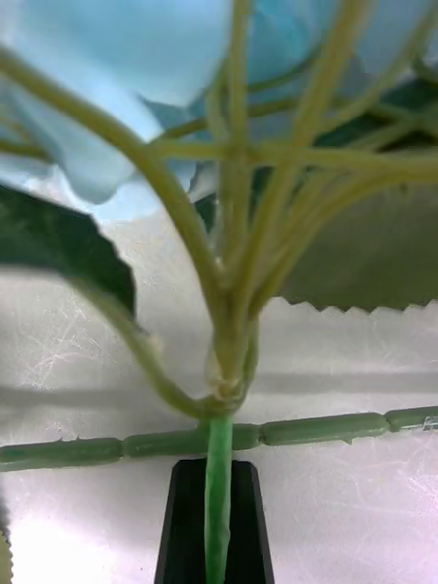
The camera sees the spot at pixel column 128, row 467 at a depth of 10.5 centimeters.
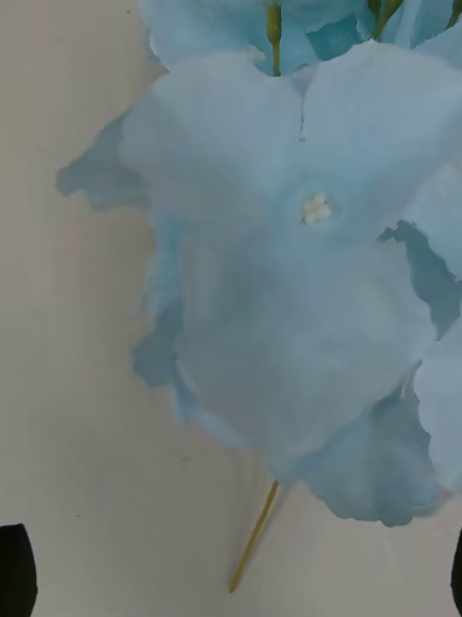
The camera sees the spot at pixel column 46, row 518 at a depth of 25.7 centimeters.
